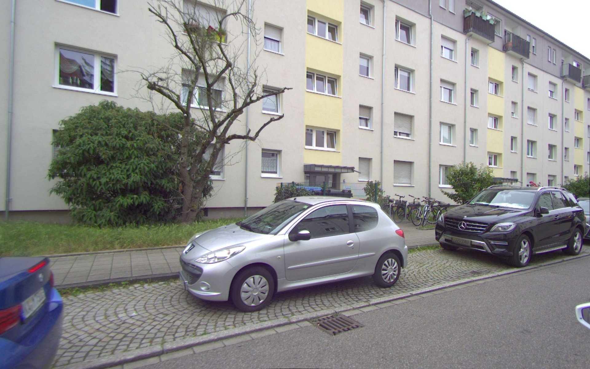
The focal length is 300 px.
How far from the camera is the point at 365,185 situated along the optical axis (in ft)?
54.3

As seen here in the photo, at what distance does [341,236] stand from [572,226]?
775 centimetres

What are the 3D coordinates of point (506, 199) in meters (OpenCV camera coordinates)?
(6.54, 0.37, 9.47)

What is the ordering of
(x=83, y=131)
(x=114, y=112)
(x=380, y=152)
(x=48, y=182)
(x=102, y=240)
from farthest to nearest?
(x=380, y=152), (x=48, y=182), (x=114, y=112), (x=83, y=131), (x=102, y=240)

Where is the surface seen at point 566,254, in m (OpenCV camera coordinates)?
(7.13, 1.72, 8.01)

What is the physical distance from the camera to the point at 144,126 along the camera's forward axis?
372 inches

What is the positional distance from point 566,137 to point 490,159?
13.4 m

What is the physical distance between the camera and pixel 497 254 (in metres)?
6.88

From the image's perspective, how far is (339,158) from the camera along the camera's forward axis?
1579cm

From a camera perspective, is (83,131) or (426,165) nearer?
(83,131)

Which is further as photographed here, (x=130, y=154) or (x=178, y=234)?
(x=130, y=154)

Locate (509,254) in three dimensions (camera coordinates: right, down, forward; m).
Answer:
(4.75, 1.46, 6.77)

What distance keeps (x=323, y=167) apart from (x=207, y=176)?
5571 millimetres

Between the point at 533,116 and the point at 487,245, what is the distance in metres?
27.0

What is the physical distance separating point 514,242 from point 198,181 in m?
8.24

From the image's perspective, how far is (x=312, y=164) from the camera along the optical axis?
1384 cm

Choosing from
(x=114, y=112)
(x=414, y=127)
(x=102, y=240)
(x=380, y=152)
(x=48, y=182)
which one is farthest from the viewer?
(x=414, y=127)

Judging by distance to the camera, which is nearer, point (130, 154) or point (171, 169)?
point (130, 154)

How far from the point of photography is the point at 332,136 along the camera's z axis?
16.1m

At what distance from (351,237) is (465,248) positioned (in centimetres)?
509

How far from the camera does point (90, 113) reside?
8311 millimetres

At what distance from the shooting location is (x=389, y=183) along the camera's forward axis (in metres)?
17.7

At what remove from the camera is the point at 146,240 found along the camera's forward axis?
6873mm
